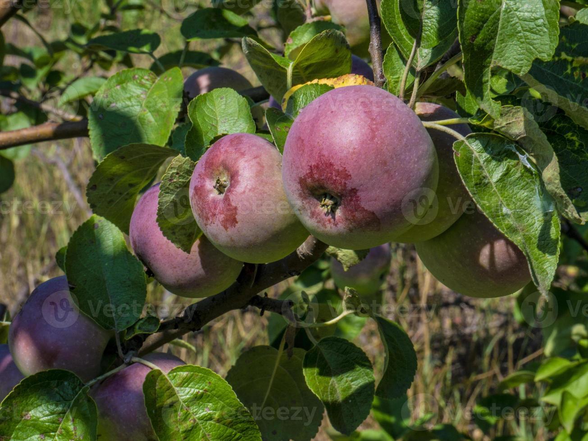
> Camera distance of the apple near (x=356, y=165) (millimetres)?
It's 407 millimetres away.
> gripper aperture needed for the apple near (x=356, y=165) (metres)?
Somewhere near 0.073 metres.
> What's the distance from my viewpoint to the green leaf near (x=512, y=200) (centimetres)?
42.1 centimetres, roughly.
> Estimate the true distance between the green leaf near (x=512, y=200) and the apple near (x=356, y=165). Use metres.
0.074 metres or so.
